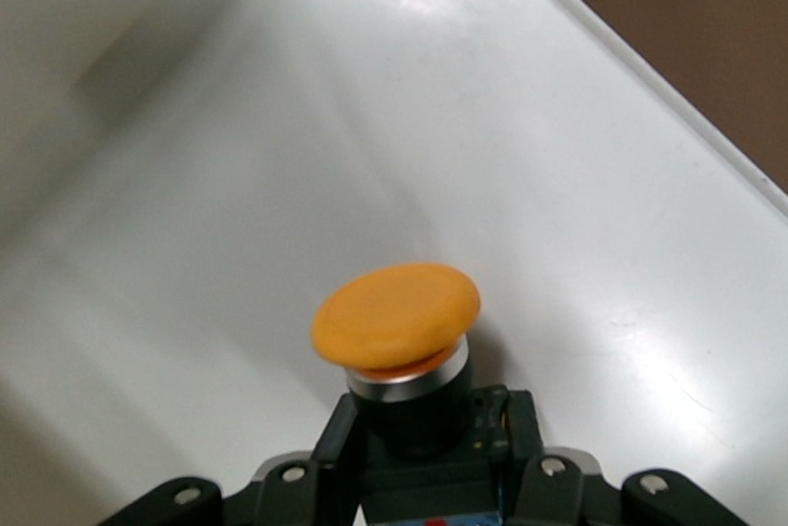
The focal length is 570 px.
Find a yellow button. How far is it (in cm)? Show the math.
Pixel: (396, 315)
Edges: (311, 337), (478, 296)
Size in pixels = sqrt((478 - 311)^2 + (337 - 296)^2) = 172 px
Real size ≈ 4.0 cm
Distance from the camera = focal length * real size / size in pixels = 570 * 4.0 / 172 = 13.3 cm
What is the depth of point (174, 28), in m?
0.167
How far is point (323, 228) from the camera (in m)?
0.176
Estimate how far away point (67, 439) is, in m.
0.168
